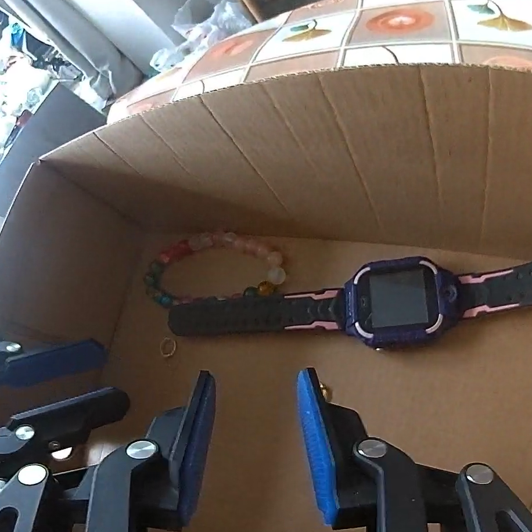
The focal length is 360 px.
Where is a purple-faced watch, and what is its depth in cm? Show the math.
Position in the image: (393, 302)
Edge pixels: (376, 261), (387, 347)
Apparent span = sqrt((387 - 376)^2 + (347 - 261)^2) = 87 px
True span ≈ 4.1 cm
Distance = focal length * true span / apparent span = 360 * 4.1 / 87 = 17.0 cm
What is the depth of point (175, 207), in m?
0.218
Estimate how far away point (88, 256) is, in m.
0.243
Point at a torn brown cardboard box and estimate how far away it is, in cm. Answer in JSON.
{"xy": [471, 169], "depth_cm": 10.3}
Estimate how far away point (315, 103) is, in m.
0.104
